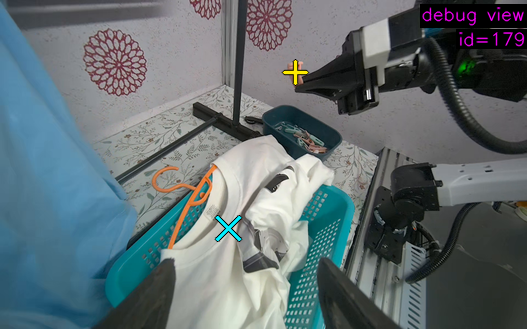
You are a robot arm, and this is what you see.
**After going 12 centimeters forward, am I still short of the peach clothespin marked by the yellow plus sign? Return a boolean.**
true

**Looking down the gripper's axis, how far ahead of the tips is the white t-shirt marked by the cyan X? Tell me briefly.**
Around 14.7 centimeters to go.

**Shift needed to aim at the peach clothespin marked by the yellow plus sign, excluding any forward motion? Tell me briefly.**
Just 5.9 centimeters right and 7.8 centimeters up.

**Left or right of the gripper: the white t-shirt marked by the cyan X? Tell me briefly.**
Left, judging by the image.

